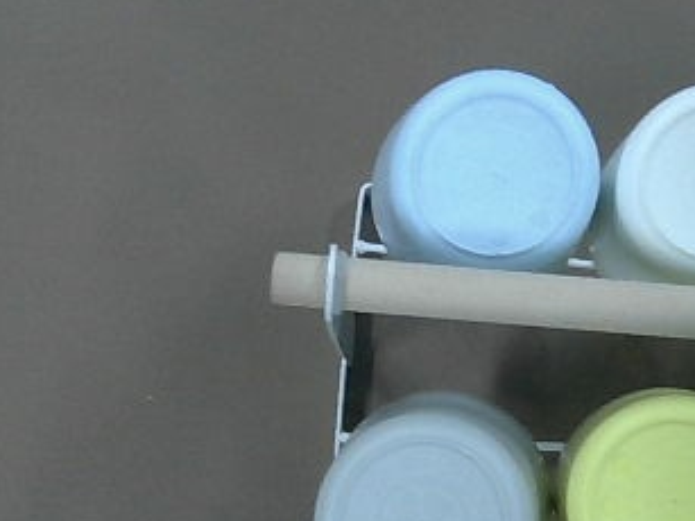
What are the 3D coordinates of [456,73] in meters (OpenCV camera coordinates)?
(0.046, -0.079, 0.450)

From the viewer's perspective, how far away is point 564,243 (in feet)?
0.92

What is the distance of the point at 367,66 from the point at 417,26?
28mm

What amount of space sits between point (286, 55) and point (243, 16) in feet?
0.08

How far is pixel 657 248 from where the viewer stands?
28.2 centimetres

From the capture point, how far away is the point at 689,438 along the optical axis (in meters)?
0.26

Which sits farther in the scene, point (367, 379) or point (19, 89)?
point (19, 89)

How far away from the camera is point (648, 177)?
282 mm

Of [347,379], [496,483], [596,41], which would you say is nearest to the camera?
[496,483]

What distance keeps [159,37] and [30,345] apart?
0.14 metres

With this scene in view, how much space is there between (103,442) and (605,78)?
0.26 meters

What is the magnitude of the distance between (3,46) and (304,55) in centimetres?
12.4

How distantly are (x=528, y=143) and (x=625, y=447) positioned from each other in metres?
0.09

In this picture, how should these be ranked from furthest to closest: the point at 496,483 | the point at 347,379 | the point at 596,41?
the point at 596,41 → the point at 347,379 → the point at 496,483

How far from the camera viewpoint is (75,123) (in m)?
0.45

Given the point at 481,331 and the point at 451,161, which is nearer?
the point at 451,161

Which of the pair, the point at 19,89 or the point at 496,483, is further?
the point at 19,89

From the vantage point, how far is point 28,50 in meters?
0.46

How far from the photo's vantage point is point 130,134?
1.478 ft

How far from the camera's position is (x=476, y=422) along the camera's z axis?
0.909 feet

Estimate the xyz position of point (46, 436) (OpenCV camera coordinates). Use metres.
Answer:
(-0.119, 0.070, 0.429)

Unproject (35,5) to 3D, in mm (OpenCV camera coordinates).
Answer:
(-129, -106, 462)

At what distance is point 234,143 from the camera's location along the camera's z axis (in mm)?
448
